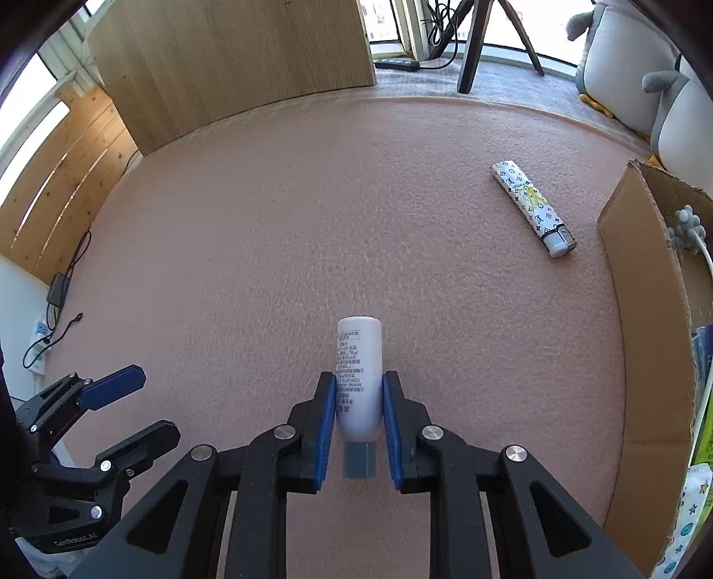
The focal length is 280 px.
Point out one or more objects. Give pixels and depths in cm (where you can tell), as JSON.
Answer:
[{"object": "lighter", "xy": [533, 207], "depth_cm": 14.3}, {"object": "bottle", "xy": [359, 374], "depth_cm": 11.3}, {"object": "box", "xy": [646, 312]}]

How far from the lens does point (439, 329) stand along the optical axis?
0.142 meters

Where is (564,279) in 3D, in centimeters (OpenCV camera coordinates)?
(12.5, -1.9, 13.2)

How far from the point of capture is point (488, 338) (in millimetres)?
134

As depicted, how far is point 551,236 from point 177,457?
0.293 m

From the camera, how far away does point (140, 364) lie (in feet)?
0.613

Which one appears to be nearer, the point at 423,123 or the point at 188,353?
the point at 188,353

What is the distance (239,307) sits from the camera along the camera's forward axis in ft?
0.585

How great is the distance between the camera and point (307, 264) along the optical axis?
0.177 metres

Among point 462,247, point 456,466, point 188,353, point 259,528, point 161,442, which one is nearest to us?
point 259,528

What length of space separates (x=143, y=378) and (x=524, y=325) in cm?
25.1

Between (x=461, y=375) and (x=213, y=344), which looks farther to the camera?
(x=213, y=344)

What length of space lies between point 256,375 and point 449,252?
0.139m

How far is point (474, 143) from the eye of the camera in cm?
18.7

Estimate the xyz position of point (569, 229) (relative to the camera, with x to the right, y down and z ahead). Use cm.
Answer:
(14.4, -5.5, 14.1)

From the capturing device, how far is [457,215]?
164 millimetres

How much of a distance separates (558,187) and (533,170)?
0.97 inches

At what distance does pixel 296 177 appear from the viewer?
0.215 meters
